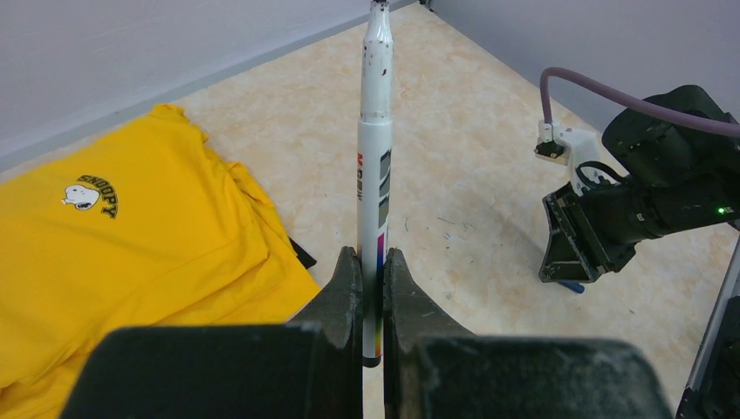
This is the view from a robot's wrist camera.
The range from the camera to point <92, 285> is 32 cm.
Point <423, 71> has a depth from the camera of 65 cm.
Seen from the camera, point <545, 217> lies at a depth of 53 cm.
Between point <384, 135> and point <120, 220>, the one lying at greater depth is point <120, 220>.
